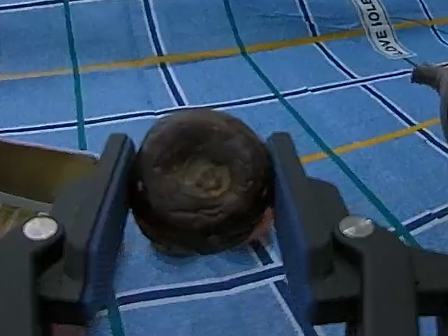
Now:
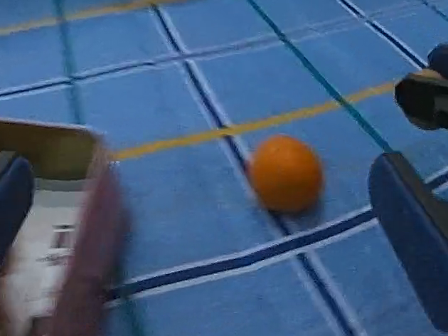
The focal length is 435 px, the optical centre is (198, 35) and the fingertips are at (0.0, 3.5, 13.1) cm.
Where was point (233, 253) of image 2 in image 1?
[216, 278]
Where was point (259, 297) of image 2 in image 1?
[237, 317]
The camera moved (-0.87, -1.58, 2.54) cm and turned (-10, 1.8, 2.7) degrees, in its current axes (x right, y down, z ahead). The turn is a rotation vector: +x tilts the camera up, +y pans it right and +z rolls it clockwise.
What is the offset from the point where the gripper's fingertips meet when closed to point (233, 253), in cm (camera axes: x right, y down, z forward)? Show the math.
In image 1: (216, 278)
Lens distortion: too large to triangulate
Estimated depth ≈ 17.5 cm
Right of the camera ≈ 1.5 cm
Down from the camera ≈ 9.6 cm
From the fingertips = (right, down, depth) - fingertips = (1.5, 9.6, 17.5) - (0.0, 3.5, 13.1) = (1.5, 6.1, 4.4) cm
If I closed now, would that point be between the fingertips? no
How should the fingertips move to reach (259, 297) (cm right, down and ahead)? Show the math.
In image 1: (237, 317)
Lens distortion: too large to triangulate
Estimated depth ≈ 15.6 cm
Right of the camera ≈ 2.5 cm
Down from the camera ≈ 10.8 cm
From the fingertips = (right, down, depth) - fingertips = (2.5, 10.8, 15.6) - (0.0, 3.5, 13.1) = (2.5, 7.3, 2.5) cm
If I closed now, would that point be between the fingertips? no
